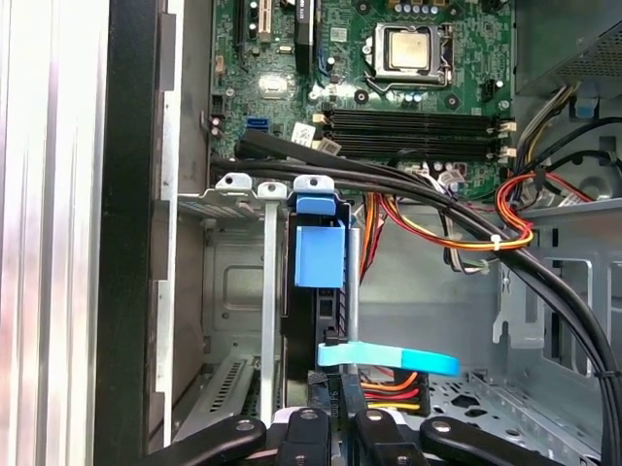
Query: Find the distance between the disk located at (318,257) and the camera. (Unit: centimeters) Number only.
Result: 16.4
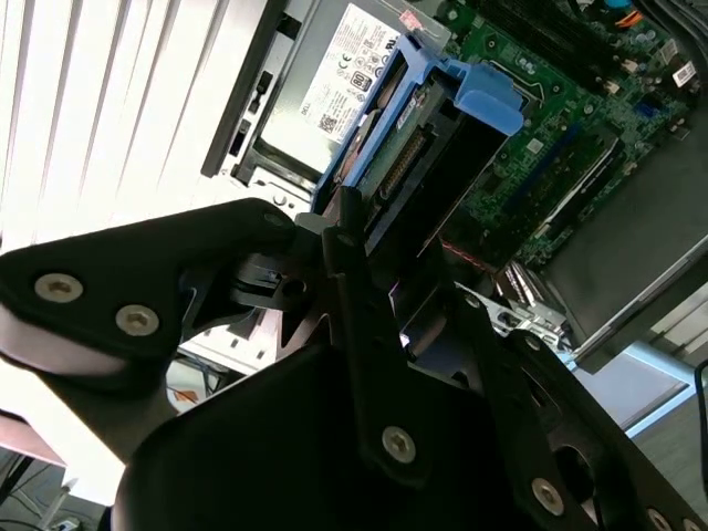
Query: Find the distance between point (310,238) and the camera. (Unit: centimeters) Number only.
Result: 11.9
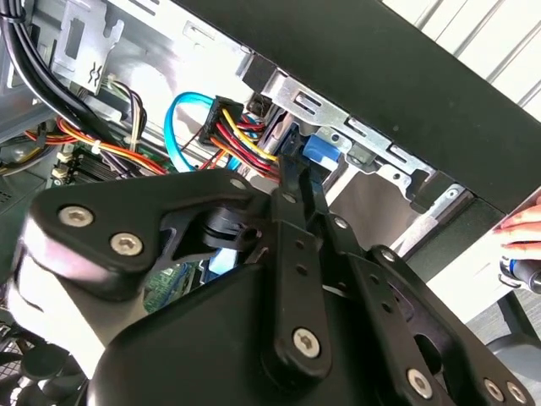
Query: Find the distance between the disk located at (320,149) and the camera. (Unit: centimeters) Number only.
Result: 15.1
